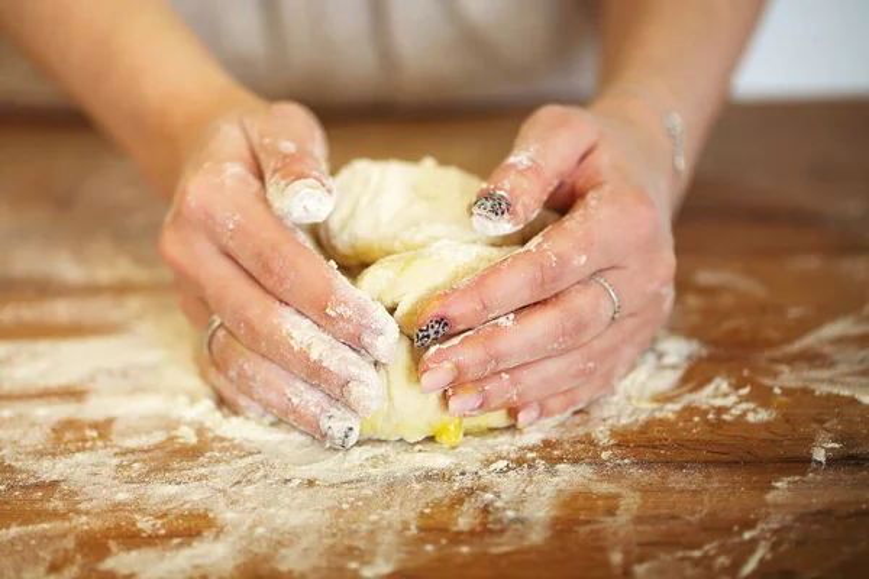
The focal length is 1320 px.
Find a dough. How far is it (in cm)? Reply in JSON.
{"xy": [413, 274], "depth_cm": 47.8}
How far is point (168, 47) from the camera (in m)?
0.58
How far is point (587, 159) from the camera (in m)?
0.50
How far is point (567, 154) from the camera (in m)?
0.49
